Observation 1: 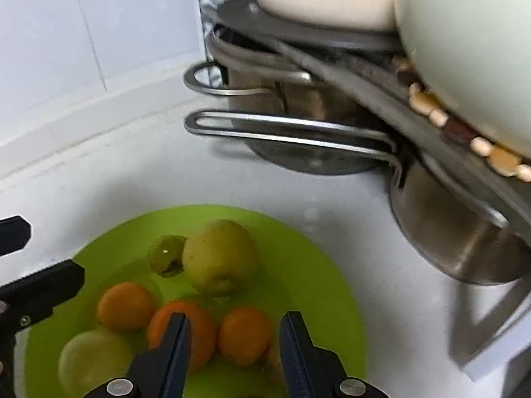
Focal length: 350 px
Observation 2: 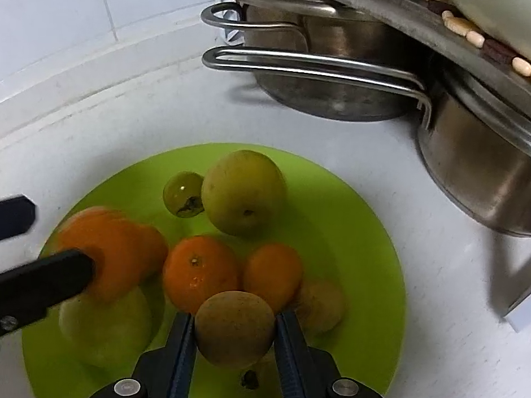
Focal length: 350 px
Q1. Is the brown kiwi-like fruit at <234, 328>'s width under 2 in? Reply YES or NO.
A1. YES.

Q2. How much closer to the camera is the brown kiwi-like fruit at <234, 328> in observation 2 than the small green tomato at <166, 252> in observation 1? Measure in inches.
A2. 4.9 in.

